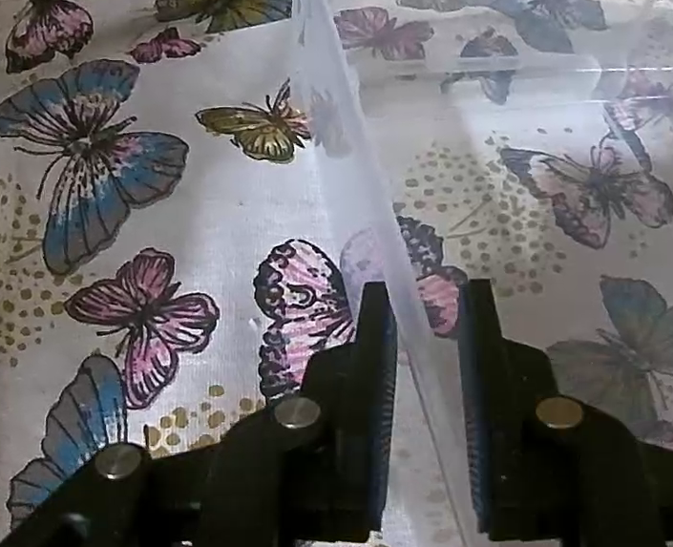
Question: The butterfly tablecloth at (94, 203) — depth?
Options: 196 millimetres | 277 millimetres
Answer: 196 millimetres

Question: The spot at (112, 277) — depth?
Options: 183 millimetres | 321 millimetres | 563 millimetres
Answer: 183 millimetres

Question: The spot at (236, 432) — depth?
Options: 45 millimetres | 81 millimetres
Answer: 81 millimetres

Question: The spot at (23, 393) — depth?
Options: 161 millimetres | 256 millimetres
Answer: 161 millimetres

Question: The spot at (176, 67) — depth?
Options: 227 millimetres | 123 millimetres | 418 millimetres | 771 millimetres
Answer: 227 millimetres

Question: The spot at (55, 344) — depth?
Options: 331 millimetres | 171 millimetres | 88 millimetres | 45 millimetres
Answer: 171 millimetres

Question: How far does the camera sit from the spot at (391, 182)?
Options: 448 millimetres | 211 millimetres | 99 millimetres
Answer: 211 millimetres

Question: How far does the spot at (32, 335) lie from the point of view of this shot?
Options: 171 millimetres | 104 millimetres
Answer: 171 millimetres

